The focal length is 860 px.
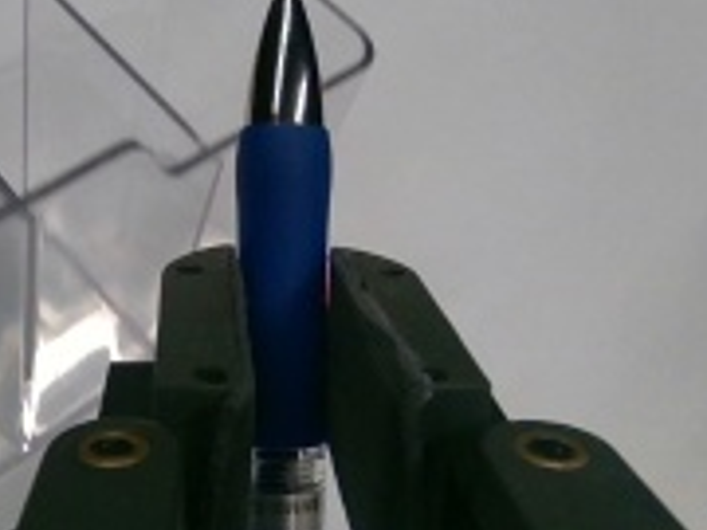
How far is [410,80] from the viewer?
30.4cm

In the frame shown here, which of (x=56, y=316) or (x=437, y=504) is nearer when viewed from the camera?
(x=437, y=504)

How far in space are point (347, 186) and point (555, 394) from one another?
0.086 metres

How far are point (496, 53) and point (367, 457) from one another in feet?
0.861

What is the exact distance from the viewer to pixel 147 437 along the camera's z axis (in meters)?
0.071

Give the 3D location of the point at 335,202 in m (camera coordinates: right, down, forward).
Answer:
(-0.006, -0.019, 0.263)

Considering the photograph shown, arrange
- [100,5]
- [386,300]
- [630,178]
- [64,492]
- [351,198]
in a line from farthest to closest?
[630,178] → [351,198] → [100,5] → [386,300] → [64,492]

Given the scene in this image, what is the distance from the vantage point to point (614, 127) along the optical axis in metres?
0.324

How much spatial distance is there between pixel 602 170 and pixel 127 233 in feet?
0.685

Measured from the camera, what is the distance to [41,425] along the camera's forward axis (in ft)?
0.622

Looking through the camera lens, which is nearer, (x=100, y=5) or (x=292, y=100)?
(x=292, y=100)

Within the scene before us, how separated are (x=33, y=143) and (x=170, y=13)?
0.156 feet

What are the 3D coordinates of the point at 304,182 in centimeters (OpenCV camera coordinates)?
(-0.6, -0.9, 9.3)

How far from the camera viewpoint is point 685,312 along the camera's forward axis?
28.4 cm

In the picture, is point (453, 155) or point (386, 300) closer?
point (386, 300)

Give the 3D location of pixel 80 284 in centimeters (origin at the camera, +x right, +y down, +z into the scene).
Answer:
(-4.7, 0.3, 14.3)

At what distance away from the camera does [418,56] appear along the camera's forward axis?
31.1 centimetres

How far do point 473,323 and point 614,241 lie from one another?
0.067 metres

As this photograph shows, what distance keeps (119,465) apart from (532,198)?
24.0 cm

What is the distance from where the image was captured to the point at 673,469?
0.821 ft

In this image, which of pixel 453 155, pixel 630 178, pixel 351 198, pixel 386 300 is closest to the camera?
pixel 386 300

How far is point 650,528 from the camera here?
67 millimetres

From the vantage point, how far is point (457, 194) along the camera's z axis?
0.281 metres
